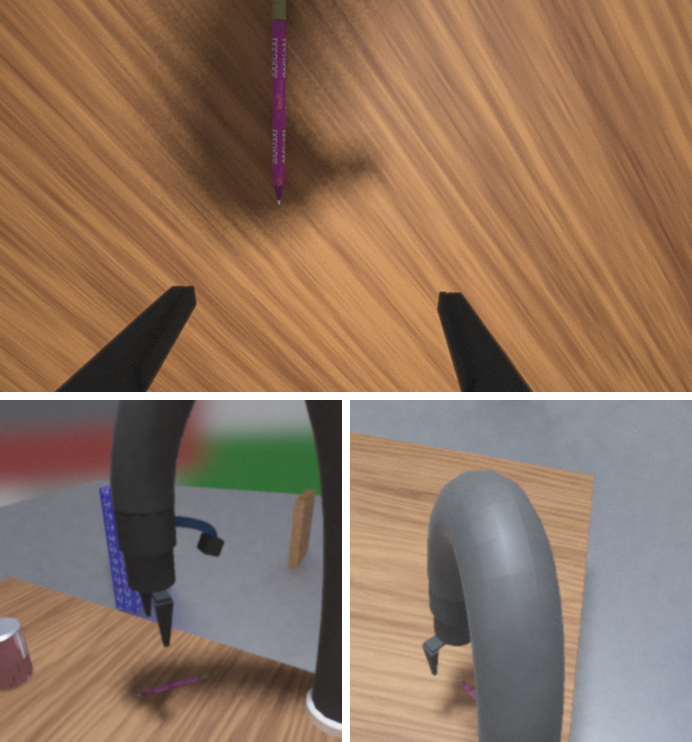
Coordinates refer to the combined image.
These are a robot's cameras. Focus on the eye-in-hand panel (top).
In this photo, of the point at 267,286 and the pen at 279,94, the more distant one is the point at 267,286.
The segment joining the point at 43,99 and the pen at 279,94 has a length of 5.9 inches.
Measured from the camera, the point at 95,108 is 10.1 inches away.
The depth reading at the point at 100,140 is 10.4 inches.
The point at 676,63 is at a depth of 9.6 inches.
